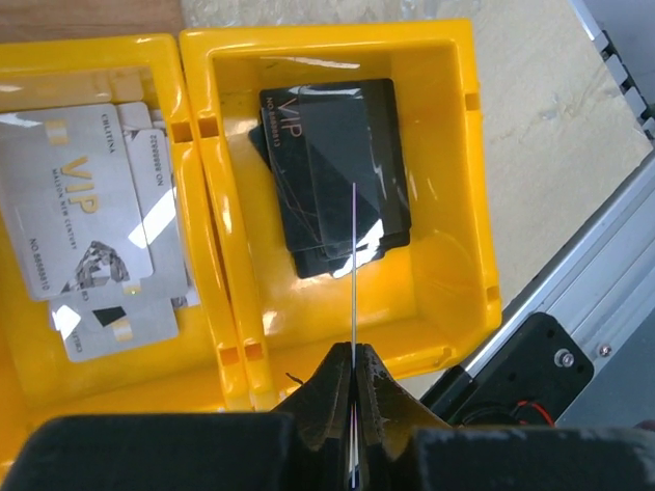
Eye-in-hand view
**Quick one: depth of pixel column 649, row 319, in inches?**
Estimated at 12.8 in.

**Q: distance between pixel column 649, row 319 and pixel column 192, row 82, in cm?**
About 35.6 cm, straight-line.

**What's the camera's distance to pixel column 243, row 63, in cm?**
17.6 cm.

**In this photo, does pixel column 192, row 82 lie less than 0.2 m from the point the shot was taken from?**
Yes.

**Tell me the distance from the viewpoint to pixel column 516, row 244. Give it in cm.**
28.9 cm from the camera.

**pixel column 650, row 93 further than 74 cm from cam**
No.

